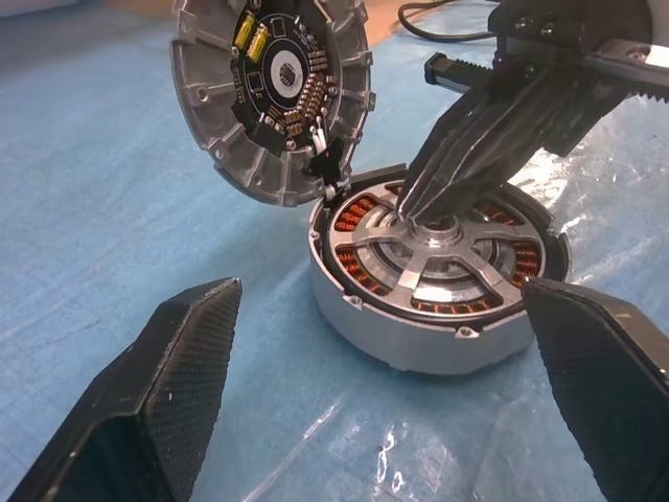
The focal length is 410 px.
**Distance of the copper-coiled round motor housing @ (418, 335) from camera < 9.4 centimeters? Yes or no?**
no

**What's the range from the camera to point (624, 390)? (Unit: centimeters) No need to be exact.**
approximately 7 centimeters

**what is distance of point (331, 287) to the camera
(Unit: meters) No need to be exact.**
approximately 0.14 meters

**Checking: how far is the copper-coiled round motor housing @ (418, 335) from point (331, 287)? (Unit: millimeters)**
approximately 32 millimeters

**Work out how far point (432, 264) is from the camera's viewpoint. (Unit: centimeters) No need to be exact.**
approximately 14 centimeters

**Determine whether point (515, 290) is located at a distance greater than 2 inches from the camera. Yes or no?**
yes

